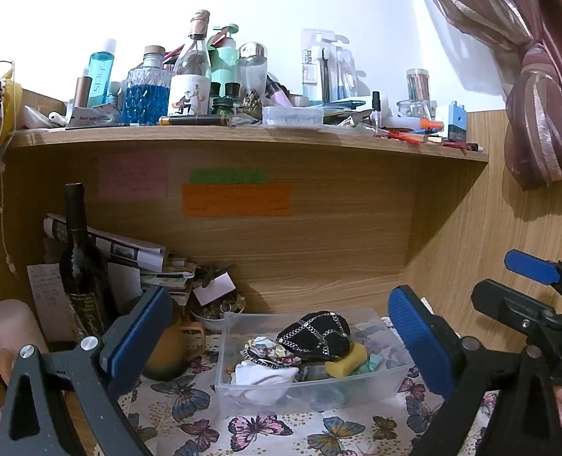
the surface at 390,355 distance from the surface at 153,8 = 783 mm
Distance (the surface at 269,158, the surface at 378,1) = 521 mm
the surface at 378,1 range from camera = 446 mm
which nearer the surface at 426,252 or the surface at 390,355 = the surface at 390,355
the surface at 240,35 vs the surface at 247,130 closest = the surface at 247,130
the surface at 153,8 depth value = 352 mm
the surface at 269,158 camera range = 483 mm
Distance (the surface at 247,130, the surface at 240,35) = 329 mm
